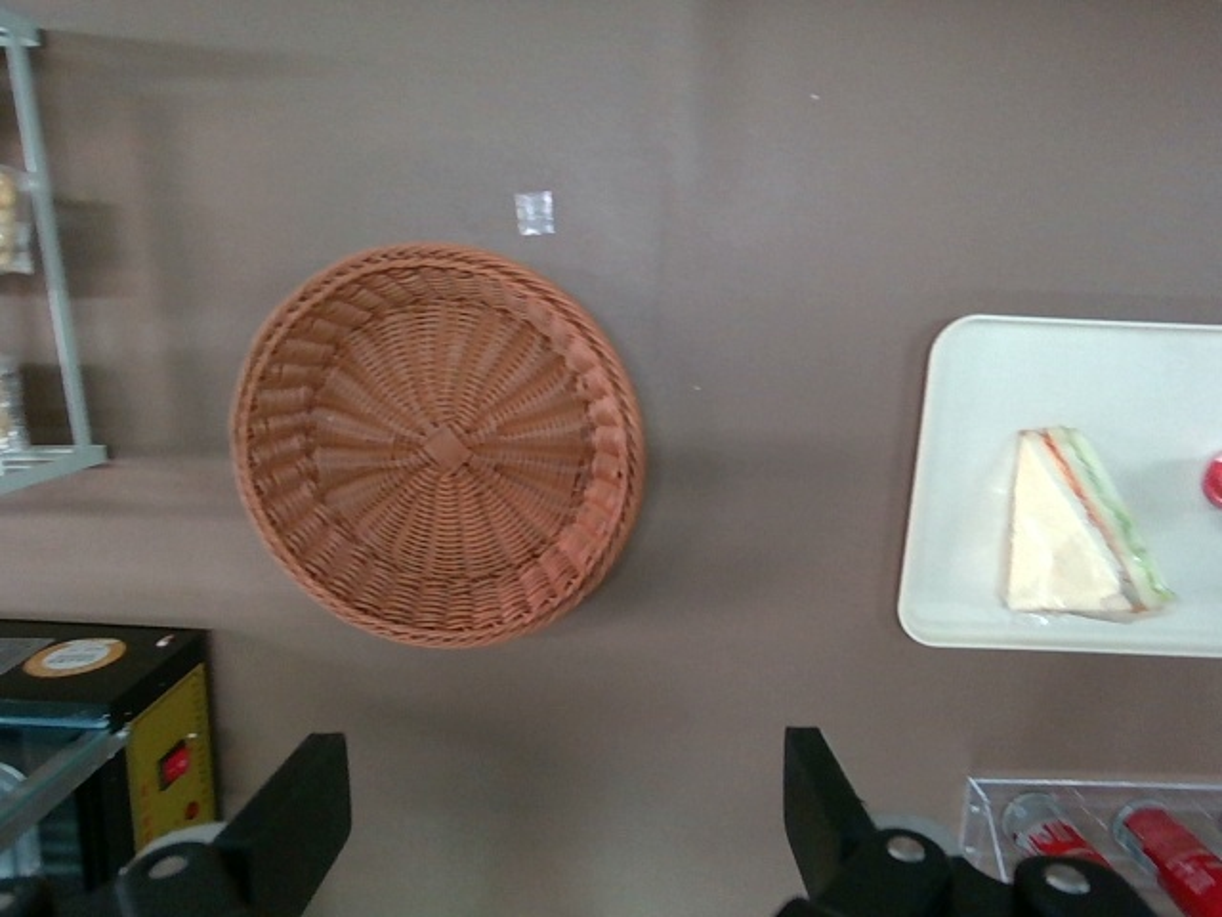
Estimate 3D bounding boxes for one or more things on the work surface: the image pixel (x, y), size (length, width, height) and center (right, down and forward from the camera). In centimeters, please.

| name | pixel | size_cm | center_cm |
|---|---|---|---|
| brown wicker basket | [438, 444] | [28.5, 28.2, 5.9] | [-12.4, -0.7, 55.3] |

